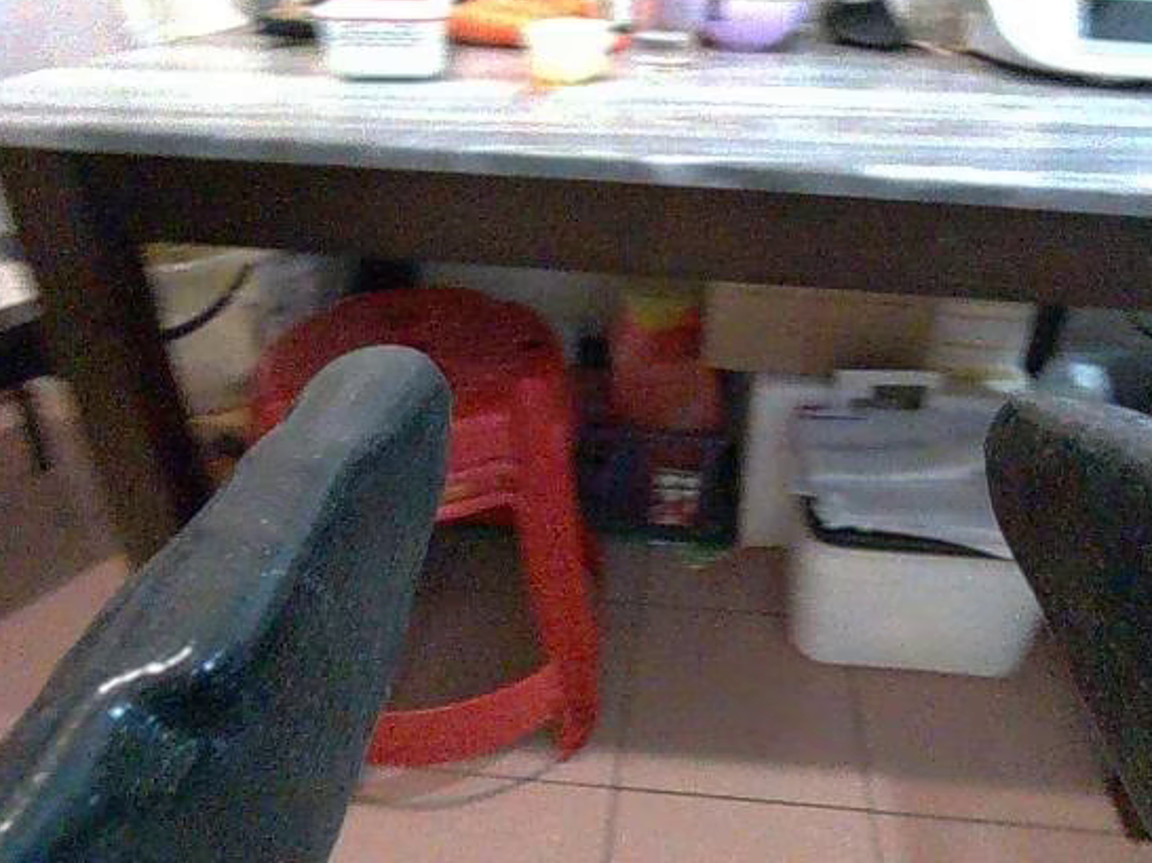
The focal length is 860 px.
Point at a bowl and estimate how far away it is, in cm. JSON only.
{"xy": [568, 49], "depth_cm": 74.7}
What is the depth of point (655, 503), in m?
1.263
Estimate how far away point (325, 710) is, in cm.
6.9
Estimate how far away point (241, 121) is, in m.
0.599
